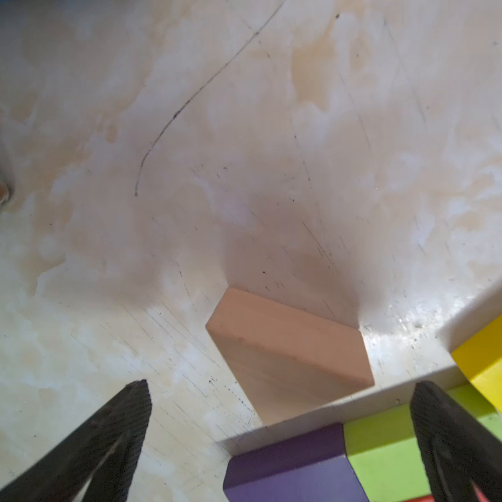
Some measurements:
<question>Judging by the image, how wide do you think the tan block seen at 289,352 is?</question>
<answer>I'd estimate 0.046m.</answer>
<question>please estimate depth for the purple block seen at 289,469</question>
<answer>0.123m, roughly.</answer>
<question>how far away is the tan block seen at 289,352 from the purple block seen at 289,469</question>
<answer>The distance is about 0.067m.</answer>
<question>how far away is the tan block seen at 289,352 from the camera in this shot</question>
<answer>Approximately 0.093m.</answer>
